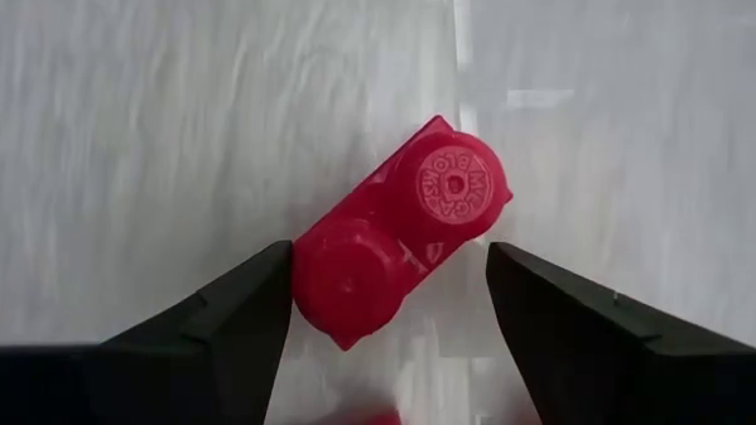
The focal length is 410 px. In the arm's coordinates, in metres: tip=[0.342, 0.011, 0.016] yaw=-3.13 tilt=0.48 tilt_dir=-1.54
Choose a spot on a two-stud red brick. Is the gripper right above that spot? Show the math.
Two-stud red brick: at (396, 233)
Going straight down, the gripper lands at: (389, 268)
Gap right in the image ≈ 0.001 m
Gap up in the image ≈ 0.009 m
Image right, in the arm's axes = (cos(yaw), sin(yaw)) = (cos(-3.13), sin(-3.13)) = (-1.000, -0.012)
Image up, in the arm's axes = (-sin(yaw), cos(yaw)) = (0.012, -1.000)
Move = gap right × image right + gap up × image up = 0.001 × (-1.000, -0.012) + 0.009 × (0.012, -1.000) = (-0.001, -0.009) m
Goal = tip + move = (0.342, 0.011) + (-0.001, -0.009) = (0.341, 0.002) m
Length of the move = √((-0.001)² + (-0.009)²) = 0.009 m
Lined up (within 0.02 m)? 0.009 < 0.02, so yes
